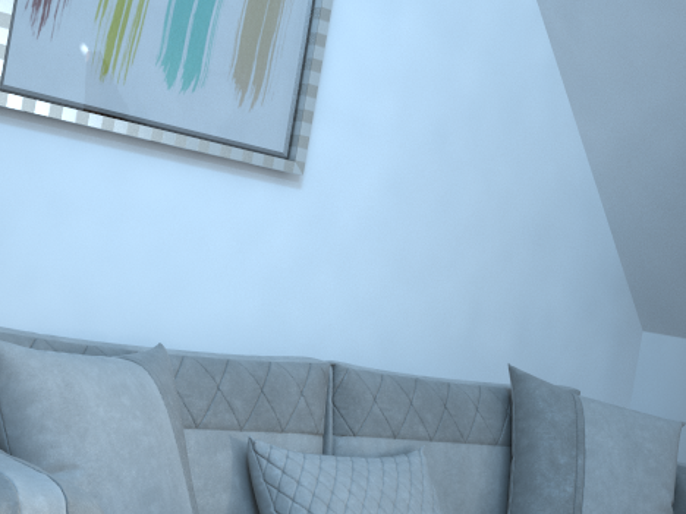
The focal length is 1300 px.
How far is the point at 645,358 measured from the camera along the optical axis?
4771 mm

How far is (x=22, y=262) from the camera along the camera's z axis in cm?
317

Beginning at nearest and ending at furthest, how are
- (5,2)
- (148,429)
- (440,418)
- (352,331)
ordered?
(148,429)
(5,2)
(440,418)
(352,331)

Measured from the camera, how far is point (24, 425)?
2191mm

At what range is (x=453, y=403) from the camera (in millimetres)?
3278

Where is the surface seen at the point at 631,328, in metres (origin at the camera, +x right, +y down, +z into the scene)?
(1.06, 0.26, 4.75)

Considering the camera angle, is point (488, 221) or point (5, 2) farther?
point (488, 221)

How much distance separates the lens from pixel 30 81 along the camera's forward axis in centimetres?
309

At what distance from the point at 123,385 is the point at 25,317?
904mm

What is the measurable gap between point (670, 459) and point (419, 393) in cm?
70

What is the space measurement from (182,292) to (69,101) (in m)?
0.61

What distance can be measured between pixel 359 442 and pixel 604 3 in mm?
1755

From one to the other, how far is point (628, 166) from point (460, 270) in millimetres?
719

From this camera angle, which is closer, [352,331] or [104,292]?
[104,292]

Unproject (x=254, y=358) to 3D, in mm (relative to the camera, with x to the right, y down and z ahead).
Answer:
(-200, 228, 2933)

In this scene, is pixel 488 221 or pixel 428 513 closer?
pixel 428 513

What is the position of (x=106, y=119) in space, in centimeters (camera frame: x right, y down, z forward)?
(-59, -34, 323)

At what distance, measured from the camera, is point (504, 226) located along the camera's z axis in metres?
4.25

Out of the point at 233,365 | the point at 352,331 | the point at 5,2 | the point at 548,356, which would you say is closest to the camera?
the point at 233,365

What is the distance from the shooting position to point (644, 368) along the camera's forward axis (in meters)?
4.77

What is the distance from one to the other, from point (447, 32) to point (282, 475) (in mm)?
1773

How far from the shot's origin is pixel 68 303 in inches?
128

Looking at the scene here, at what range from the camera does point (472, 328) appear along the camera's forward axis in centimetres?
421
